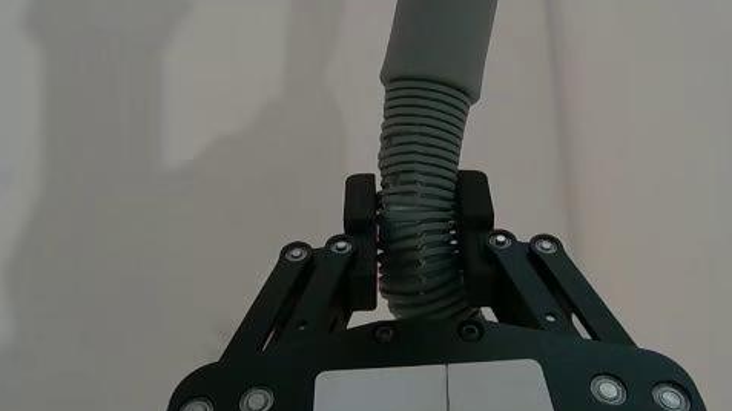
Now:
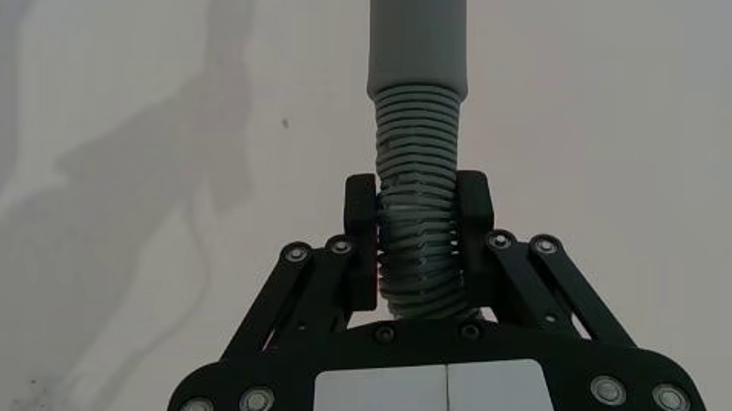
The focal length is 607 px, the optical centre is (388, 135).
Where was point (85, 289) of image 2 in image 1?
[224, 266]
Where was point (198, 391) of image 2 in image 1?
on the gripper
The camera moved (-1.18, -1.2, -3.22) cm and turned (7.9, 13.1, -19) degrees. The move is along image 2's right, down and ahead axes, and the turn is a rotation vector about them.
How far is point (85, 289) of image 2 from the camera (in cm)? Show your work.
Match in image 1: (224, 266)
Lens distortion: small
Without the rotation = (224, 266) rotated by (-7.9, -13.1, 19) degrees = (0, 279)
Parallax in x = 0 - 85 = -85 px
Pixels from centre = 0 - 388 = -388 px
Depth = (focal length * move right - pixels from centre * move ahead) / parallax = (607 * (-1.18) - (-388) * (-3.22)) / (-85) = (-716.26 - 1249.36) / (-85) = -1965.62 / (-85) = 23.1 cm
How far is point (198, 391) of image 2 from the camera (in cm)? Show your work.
Match in image 1: it moves with the camera, so can't triangulate
Estimated depth: about 10.7 cm
